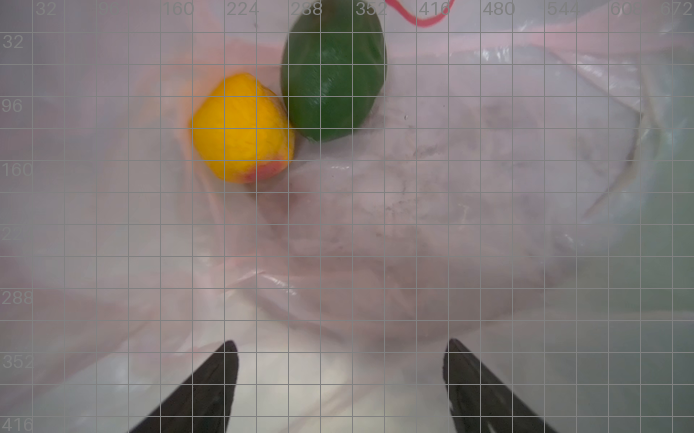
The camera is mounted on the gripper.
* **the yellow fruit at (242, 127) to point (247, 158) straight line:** 16 mm
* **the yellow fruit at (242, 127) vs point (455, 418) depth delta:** 54 mm
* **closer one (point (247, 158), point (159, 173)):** point (247, 158)
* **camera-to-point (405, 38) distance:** 201 mm
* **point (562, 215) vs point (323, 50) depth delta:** 22 mm
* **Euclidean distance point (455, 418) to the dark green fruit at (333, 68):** 162 mm
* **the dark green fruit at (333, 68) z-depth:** 139 mm
